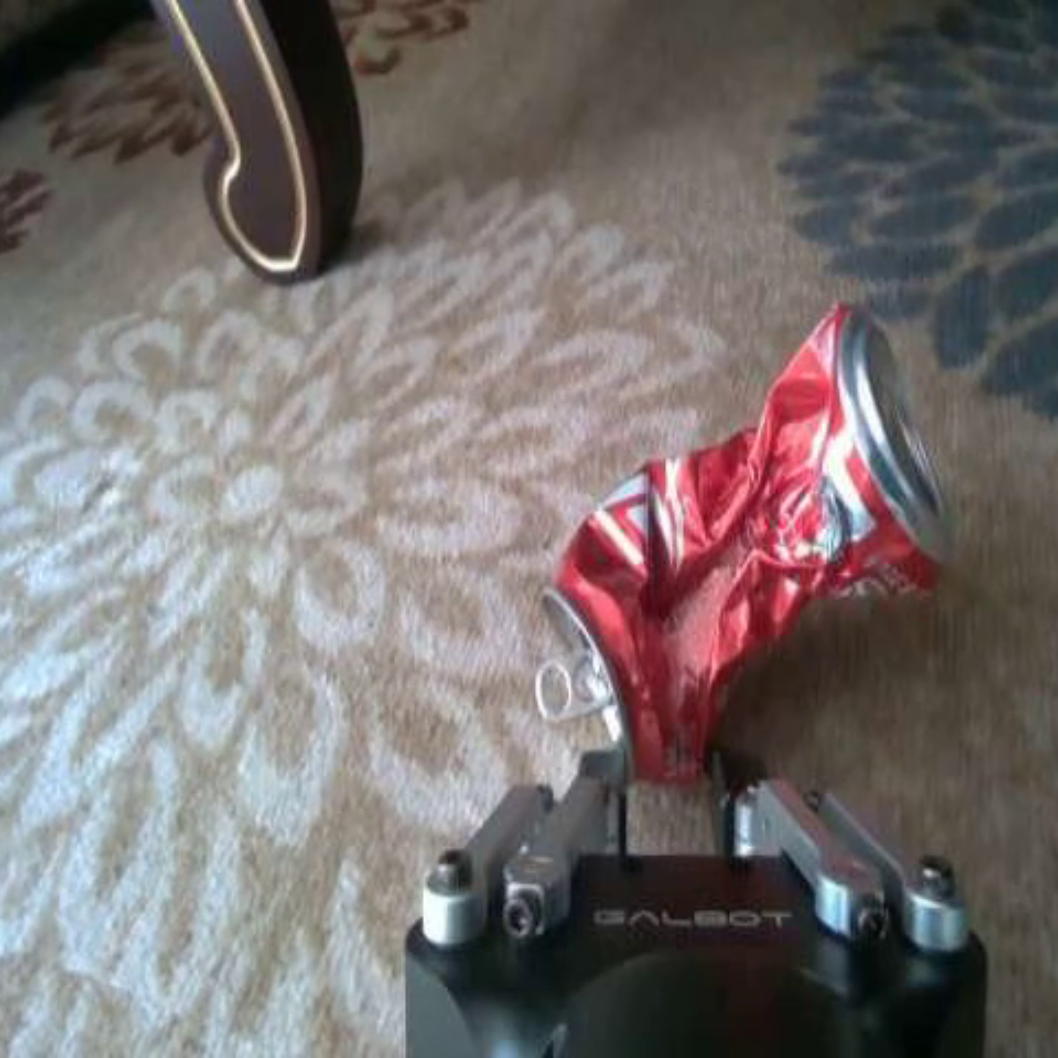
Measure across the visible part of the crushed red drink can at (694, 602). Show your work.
Real span ≈ 13.4 cm
Edge pixels: (553, 720), (909, 424)
Apparent span = √((909 − 553)² + (720 − 424)²) = 463 px
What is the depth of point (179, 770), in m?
0.26
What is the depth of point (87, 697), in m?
0.28
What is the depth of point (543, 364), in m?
0.35
